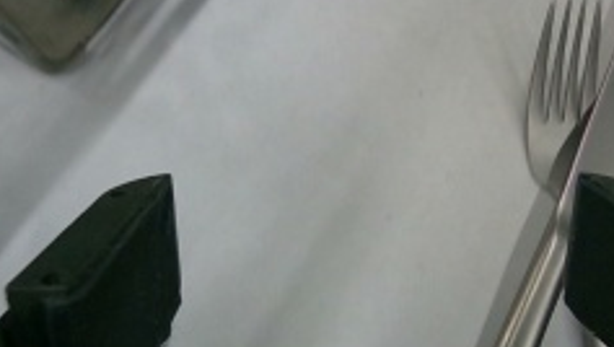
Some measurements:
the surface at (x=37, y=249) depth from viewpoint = 18 cm
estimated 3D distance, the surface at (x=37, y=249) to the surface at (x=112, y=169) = 3 cm
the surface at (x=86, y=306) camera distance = 7 cm
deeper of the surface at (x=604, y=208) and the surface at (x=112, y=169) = the surface at (x=112, y=169)
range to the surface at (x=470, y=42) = 20 cm
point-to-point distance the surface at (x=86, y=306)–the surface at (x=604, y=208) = 7 cm
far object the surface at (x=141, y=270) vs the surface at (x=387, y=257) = the surface at (x=387, y=257)
